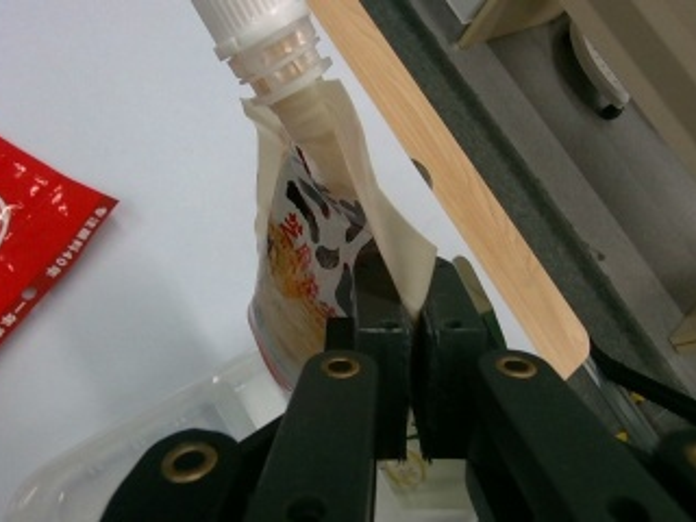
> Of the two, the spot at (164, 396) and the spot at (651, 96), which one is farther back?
the spot at (651, 96)
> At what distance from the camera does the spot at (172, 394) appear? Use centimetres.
30.6 centimetres
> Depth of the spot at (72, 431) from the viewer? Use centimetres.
27.9 centimetres
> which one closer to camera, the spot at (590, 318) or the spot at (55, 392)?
the spot at (55, 392)
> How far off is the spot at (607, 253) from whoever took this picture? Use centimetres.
143.5 centimetres
